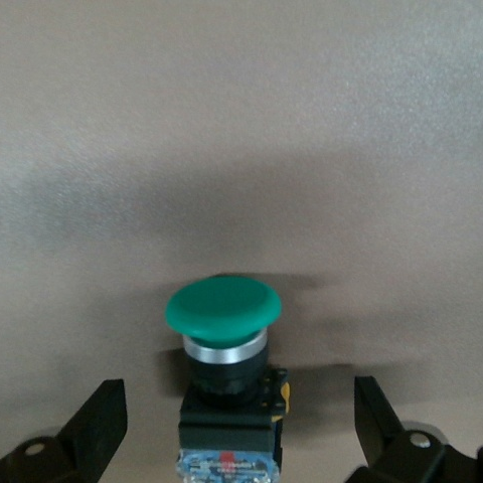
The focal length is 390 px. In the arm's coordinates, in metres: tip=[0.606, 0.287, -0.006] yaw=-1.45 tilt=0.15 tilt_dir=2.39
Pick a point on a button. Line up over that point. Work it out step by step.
Button: at (223, 377)
Going straight down, the gripper lands at: (240, 384)
Gap right in the image ≈ 0.001 m
Gap up in the image ≈ 0.023 m
Image right, in the arm's axes = (cos(yaw), sin(yaw)) = (cos(-1.45), sin(-1.45)) = (0.121, -0.993)
Image up, in the arm's axes = (-sin(yaw), cos(yaw)) = (0.993, 0.121)
Move = gap right · image right + gap up · image up = 0.001 · (0.121, -0.993) + 0.023 · (0.993, 0.121) = (0.023, 0.002) m
Goal = tip + move = (0.606, 0.287) + (0.023, 0.002) = (0.629, 0.289) m
Length of the move = √(0.023² + 0.002²) = 0.023 m
Lined up before the move (within 0.02 m)? 0.023 ≥ 0.02, so no
